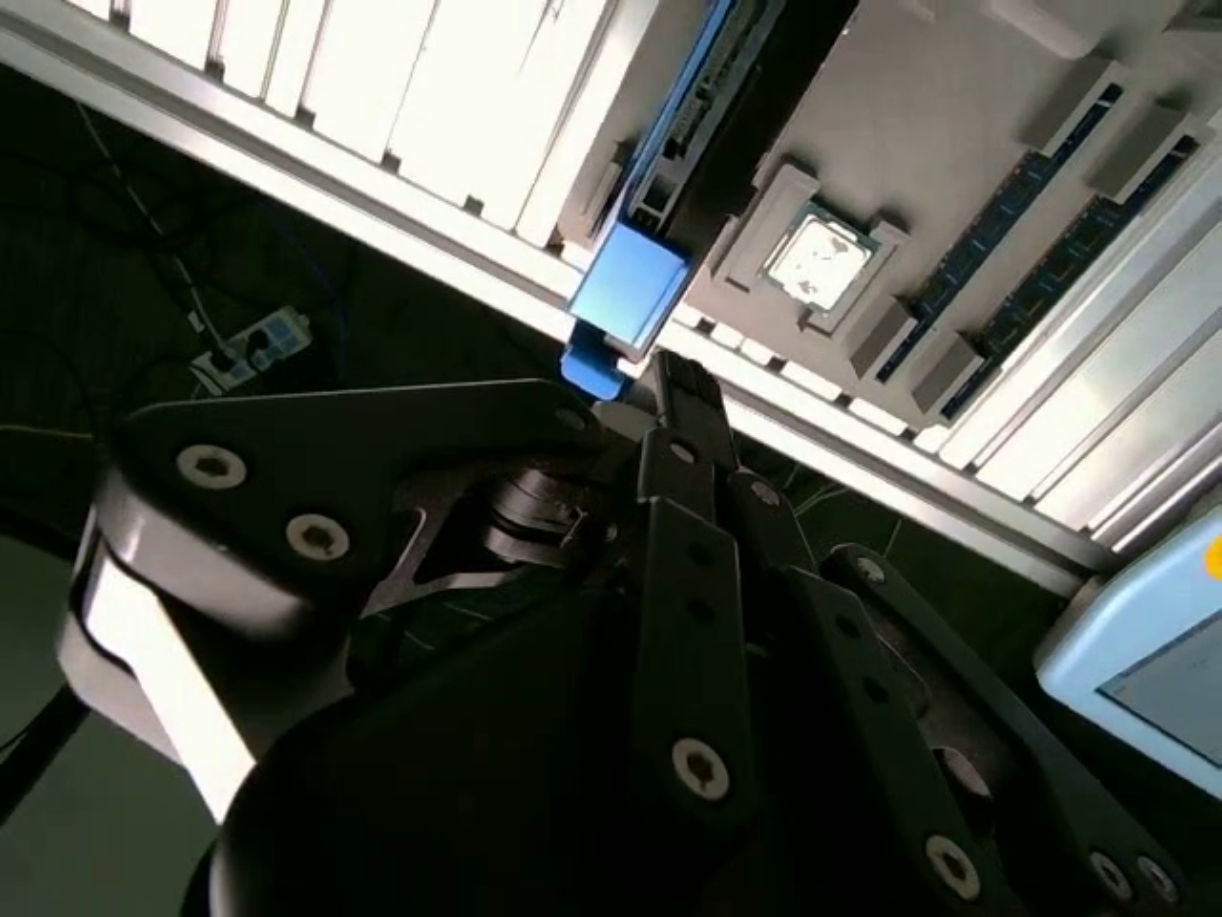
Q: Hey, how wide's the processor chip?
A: 1.4 in
